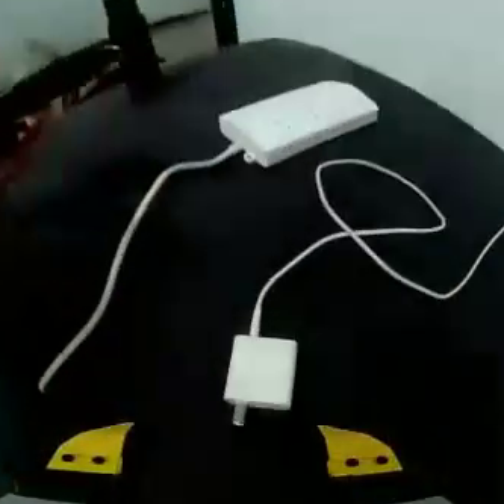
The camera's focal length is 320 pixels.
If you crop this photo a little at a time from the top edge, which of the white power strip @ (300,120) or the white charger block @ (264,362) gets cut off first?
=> The white power strip.
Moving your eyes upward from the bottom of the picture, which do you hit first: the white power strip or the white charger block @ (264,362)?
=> The white charger block.
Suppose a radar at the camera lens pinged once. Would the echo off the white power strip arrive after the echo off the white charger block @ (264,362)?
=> Yes.
